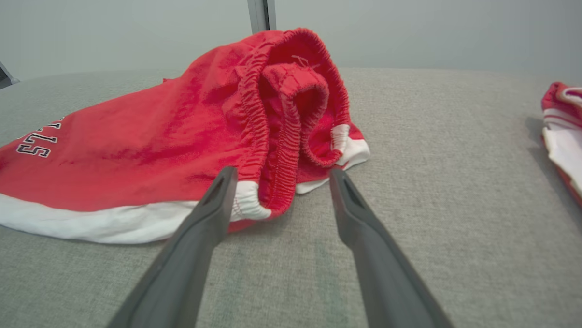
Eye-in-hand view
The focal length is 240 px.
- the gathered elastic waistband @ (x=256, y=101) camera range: 14.5 cm.
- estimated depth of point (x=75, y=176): 17.7 cm.
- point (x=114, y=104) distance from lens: 19.9 cm.
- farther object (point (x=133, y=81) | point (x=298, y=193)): Point (x=133, y=81).
